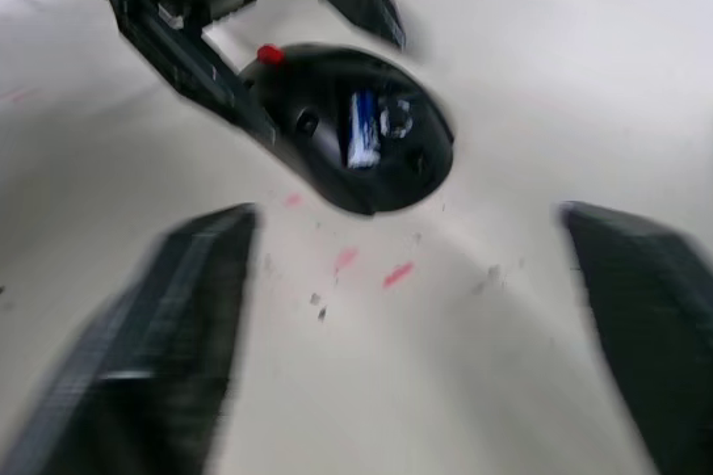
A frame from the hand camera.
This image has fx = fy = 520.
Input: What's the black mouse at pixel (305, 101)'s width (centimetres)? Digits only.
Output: 6.0
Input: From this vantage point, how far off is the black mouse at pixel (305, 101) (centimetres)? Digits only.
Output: 20.6
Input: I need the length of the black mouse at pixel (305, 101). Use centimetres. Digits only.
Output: 9.5
